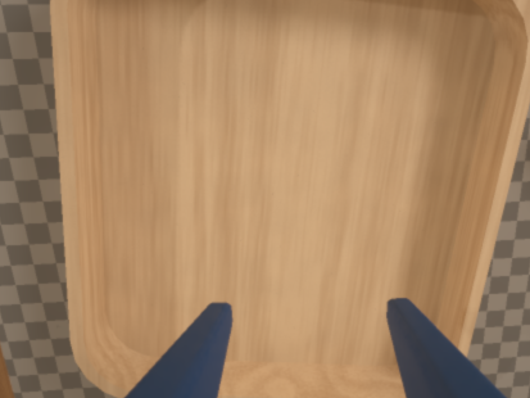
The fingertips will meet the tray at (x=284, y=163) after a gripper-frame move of 0.012 m to the left, 0.023 m up and 0.104 m forward.
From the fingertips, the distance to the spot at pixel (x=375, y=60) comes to 0.135 m.
